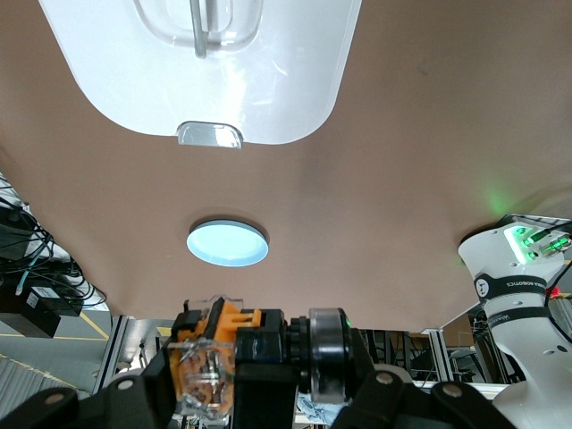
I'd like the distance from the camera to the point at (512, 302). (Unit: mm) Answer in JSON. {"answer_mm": 651}
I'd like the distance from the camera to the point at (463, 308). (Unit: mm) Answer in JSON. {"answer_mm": 1129}
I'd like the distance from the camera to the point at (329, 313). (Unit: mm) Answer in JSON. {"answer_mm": 138}
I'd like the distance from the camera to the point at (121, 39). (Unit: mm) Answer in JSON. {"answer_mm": 273}
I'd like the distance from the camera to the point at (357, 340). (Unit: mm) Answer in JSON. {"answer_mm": 139}
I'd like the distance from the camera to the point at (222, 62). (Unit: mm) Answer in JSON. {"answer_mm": 286}
